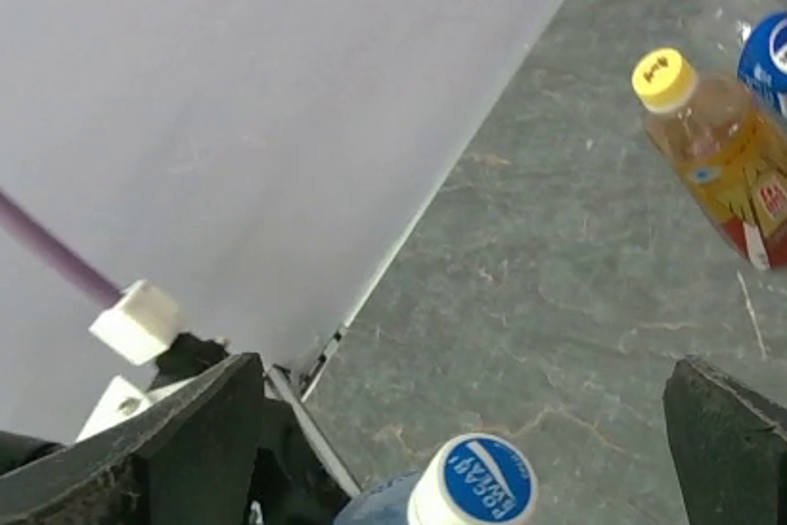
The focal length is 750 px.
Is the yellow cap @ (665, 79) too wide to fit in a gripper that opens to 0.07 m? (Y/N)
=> N.
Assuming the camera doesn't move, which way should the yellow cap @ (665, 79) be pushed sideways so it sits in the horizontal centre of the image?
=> Left.
